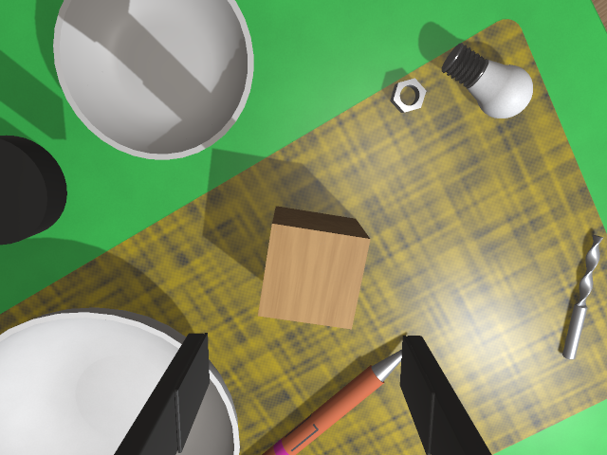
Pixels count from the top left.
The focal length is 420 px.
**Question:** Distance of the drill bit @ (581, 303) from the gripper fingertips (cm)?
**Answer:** Roughly 21.0 cm.

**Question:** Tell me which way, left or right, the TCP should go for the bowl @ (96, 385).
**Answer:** Left.

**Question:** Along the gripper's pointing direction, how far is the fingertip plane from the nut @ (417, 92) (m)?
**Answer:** Roughly 0.110 m.

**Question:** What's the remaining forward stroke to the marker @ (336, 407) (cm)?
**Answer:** Roughly 10.7 cm.

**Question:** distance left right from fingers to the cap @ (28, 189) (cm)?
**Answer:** Left by 14.7 cm.

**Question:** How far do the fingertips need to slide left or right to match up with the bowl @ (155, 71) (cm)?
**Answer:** Left by 8.2 cm.

